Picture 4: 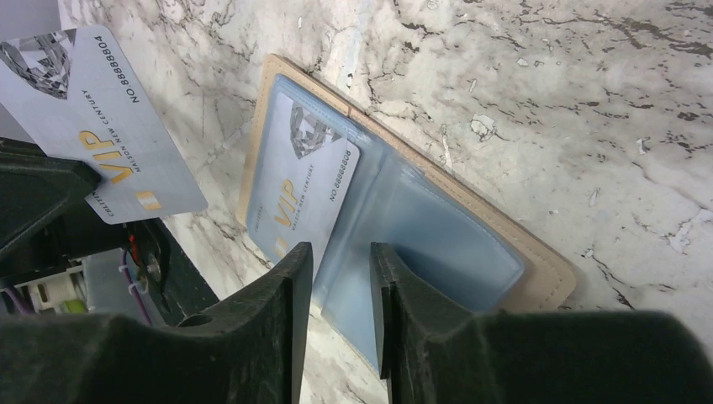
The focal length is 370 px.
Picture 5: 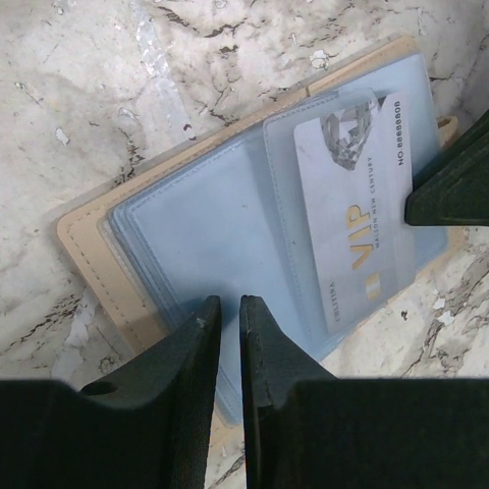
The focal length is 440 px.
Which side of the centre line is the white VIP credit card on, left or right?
right
